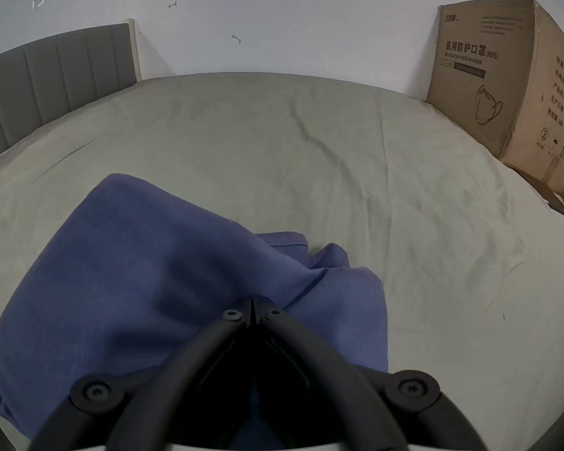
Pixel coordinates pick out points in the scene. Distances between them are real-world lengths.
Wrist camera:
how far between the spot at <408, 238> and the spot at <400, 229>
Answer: 1.2 centimetres
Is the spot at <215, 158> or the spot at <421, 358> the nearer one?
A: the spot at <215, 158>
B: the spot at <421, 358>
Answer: B
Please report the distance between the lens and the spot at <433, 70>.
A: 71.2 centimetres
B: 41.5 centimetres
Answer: A
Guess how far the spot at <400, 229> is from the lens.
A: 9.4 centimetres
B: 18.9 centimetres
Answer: B
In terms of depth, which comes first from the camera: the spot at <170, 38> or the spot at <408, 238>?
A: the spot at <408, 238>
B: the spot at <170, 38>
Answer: A
